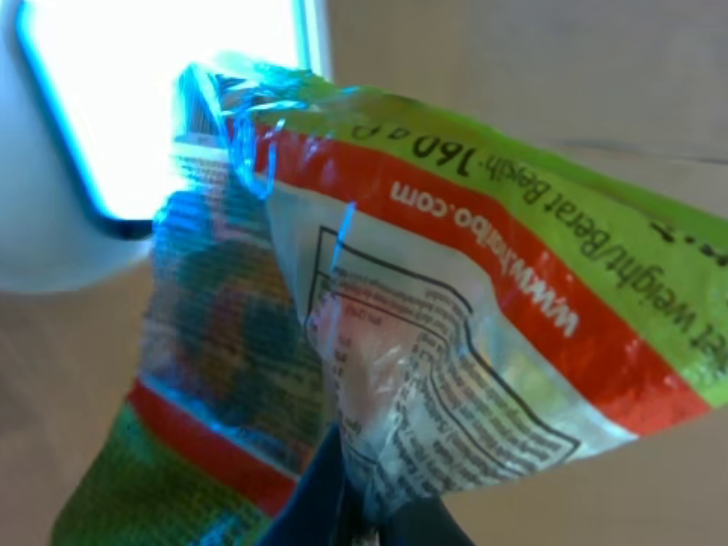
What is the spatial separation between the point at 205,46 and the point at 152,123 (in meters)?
0.027

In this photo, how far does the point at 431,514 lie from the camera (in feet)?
0.199

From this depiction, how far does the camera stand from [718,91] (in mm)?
185

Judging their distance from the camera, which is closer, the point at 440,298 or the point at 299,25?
the point at 440,298

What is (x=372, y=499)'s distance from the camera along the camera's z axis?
7.2cm

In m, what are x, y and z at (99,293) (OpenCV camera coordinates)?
(-0.114, 0.009, 0.211)

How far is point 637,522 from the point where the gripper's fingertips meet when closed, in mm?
325

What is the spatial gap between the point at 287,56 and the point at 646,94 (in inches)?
5.65

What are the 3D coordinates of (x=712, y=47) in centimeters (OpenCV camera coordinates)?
(12.8, -8.3, 17.9)

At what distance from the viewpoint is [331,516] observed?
0.199ft

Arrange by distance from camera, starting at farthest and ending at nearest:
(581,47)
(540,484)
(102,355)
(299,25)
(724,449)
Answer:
(540,484), (724,449), (102,355), (581,47), (299,25)

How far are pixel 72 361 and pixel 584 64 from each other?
246 mm

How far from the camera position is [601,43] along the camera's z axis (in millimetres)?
193

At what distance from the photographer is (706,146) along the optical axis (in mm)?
196

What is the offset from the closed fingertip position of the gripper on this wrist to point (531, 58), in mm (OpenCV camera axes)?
(71, -125, 111)

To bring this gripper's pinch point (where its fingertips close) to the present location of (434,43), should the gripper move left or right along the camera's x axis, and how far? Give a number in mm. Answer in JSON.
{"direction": "right", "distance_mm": 32}

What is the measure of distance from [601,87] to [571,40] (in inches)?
0.90

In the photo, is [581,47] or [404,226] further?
[581,47]

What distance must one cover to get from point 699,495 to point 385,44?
314 mm

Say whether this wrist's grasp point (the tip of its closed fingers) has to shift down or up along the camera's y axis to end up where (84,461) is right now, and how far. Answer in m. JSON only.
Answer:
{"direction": "down", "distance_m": 0.052}

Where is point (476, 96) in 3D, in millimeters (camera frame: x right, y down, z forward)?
(51, -80, 223)

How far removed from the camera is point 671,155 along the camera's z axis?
7.98 inches

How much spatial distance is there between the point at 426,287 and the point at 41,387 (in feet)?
0.601

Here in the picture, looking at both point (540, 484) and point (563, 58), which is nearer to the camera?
point (563, 58)

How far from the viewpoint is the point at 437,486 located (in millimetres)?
81

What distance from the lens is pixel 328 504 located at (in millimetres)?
63

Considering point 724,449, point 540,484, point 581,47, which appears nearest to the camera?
point 581,47
